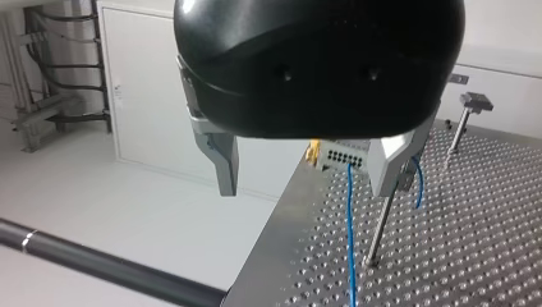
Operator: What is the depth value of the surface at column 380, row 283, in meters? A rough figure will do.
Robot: 0.4 meters
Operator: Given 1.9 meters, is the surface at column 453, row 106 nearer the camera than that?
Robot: Yes
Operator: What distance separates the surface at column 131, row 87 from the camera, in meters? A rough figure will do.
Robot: 1.6 meters
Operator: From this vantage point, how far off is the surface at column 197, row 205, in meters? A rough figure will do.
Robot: 1.6 meters
